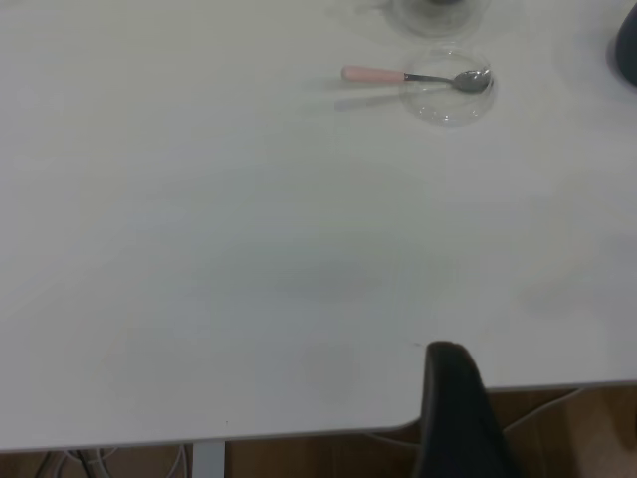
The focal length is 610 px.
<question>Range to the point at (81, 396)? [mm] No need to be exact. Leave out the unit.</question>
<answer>455</answer>
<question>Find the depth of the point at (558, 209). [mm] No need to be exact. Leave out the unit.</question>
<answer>519</answer>
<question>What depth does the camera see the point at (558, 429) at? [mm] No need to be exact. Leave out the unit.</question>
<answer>1127</answer>
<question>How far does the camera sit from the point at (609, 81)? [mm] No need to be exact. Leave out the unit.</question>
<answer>575</answer>
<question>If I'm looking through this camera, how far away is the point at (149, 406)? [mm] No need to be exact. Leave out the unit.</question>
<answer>452</answer>
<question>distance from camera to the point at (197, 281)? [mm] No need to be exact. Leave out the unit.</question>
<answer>493</answer>
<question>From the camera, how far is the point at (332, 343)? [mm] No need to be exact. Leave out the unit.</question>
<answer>471</answer>
